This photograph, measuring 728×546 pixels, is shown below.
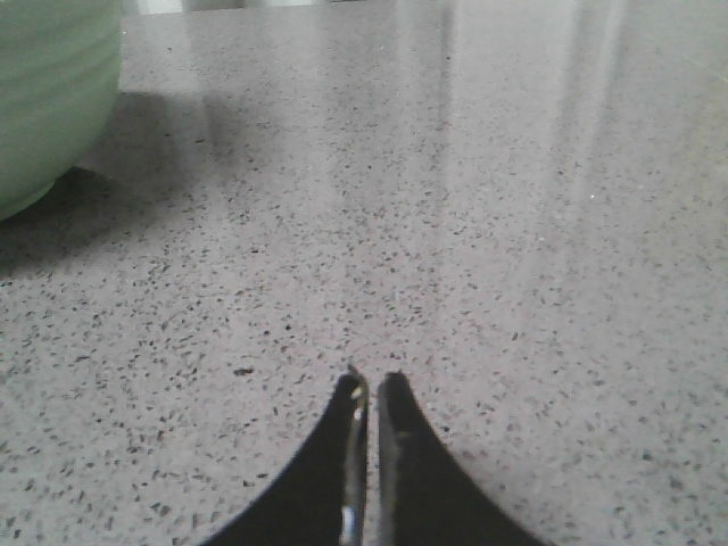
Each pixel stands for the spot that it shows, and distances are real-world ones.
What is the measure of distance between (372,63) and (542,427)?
0.33 meters

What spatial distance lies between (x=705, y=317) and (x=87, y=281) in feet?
0.73

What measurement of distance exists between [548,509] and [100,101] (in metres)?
0.23

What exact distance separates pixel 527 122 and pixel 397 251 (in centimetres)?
14.7

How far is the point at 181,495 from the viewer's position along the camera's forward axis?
14.3 cm

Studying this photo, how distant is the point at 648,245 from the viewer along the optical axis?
0.22 m

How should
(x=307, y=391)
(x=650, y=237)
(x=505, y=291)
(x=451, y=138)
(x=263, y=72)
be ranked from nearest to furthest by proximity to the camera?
(x=307, y=391) < (x=505, y=291) < (x=650, y=237) < (x=451, y=138) < (x=263, y=72)

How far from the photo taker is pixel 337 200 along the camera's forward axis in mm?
259

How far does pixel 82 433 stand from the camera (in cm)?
15.9

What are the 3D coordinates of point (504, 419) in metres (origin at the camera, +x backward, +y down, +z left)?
(-0.159, 0.045, -0.039)

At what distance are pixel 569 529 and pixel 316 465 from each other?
8.4 cm

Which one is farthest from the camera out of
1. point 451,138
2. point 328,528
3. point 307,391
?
point 451,138

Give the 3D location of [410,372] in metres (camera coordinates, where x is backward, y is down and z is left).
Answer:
(-0.174, 0.035, -0.013)

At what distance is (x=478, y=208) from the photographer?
250mm

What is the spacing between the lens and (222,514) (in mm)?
139

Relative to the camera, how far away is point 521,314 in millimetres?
194

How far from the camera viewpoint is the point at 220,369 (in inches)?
7.00

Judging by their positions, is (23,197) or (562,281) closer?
(562,281)

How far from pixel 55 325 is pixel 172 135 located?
0.518 feet

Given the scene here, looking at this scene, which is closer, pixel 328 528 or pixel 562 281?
pixel 328 528

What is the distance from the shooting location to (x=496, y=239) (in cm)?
23.0

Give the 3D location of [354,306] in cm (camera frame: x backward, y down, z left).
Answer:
(-20.0, 1.6, 0.5)

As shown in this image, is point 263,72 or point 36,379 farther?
point 263,72
